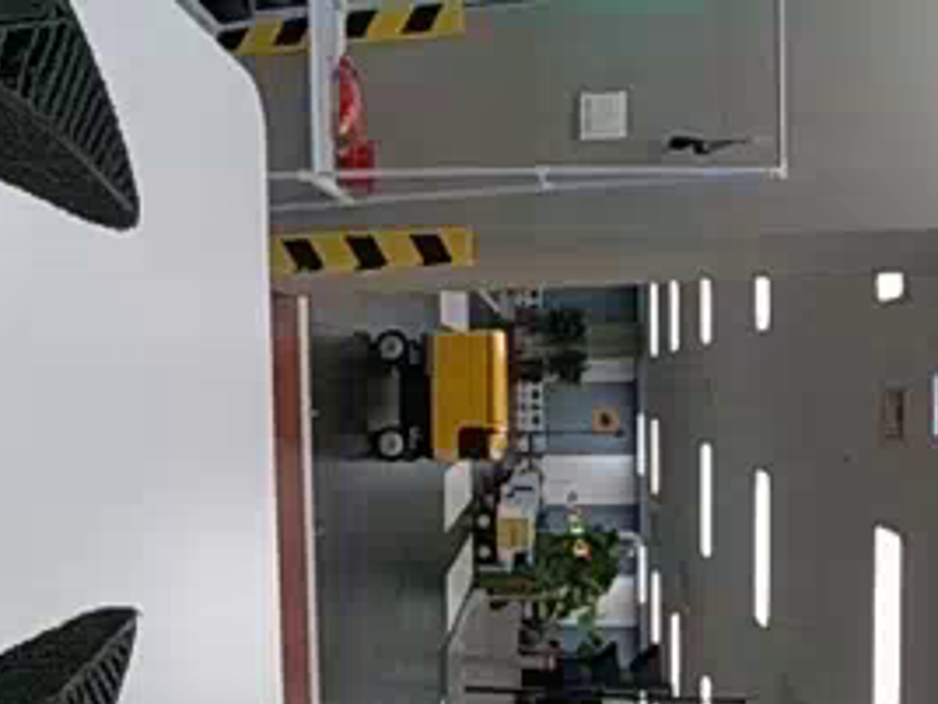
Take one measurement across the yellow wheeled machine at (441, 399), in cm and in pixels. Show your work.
Physical span ≈ 71.5 cm
Opposite edges: (441, 334), (441, 460)
Span in pixels = 460 − 334 = 126 px
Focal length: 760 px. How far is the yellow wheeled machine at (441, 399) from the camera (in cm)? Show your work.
Depth = focal length × physical span / span in pixels = 760 × 71.5 / 126 = 431.3 cm
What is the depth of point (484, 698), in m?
7.01
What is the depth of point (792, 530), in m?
5.60
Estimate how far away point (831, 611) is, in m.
4.80
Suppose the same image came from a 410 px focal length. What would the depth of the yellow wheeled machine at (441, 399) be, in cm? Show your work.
Depth = focal length × physical span / span in pixels = 410 × 71.5 / 126 = 232.7 cm
